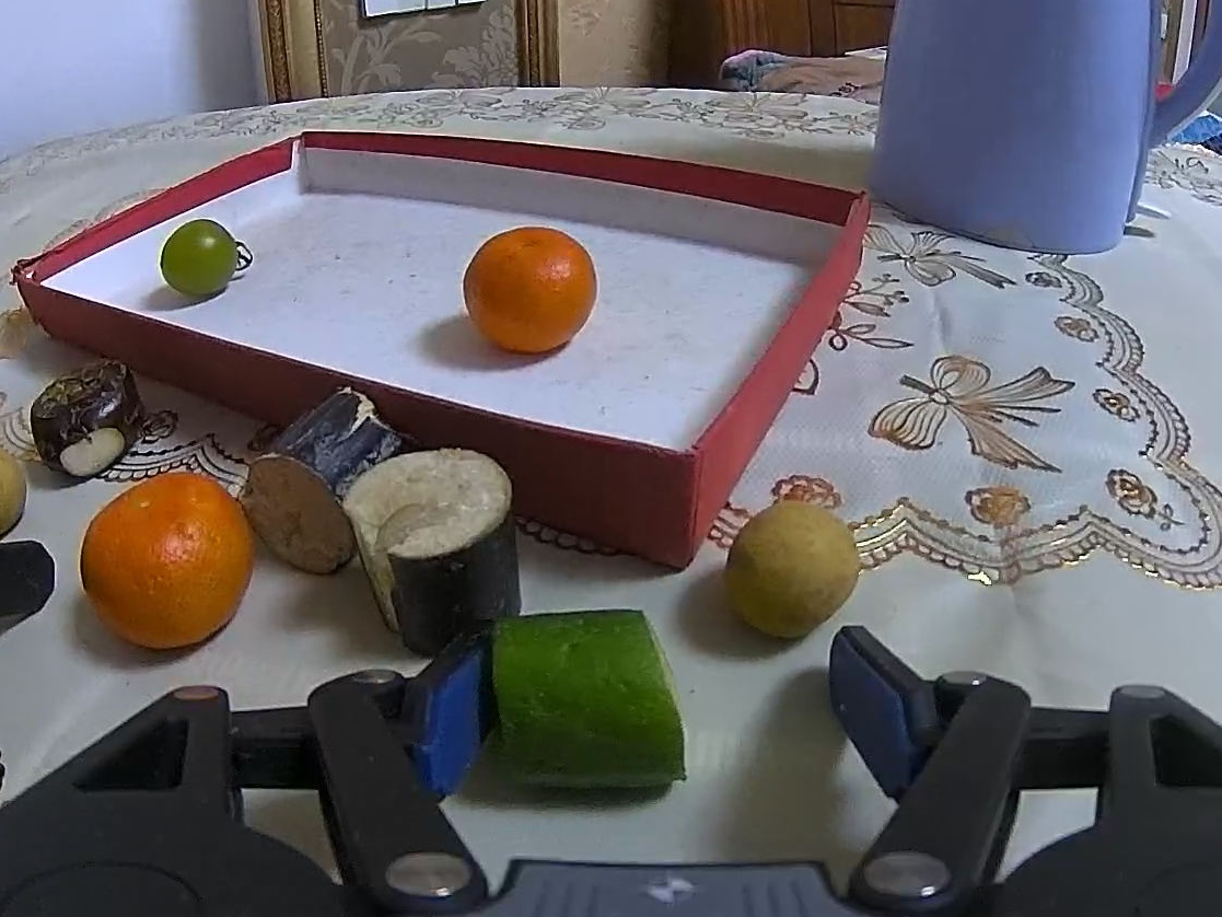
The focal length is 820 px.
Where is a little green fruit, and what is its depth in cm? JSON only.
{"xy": [790, 560], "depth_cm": 16.5}
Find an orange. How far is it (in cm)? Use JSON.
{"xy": [171, 550], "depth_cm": 15.4}
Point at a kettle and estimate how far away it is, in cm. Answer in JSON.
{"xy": [1021, 116], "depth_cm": 34.3}
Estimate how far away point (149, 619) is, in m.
0.150
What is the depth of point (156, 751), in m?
0.074
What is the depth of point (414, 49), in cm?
95.1
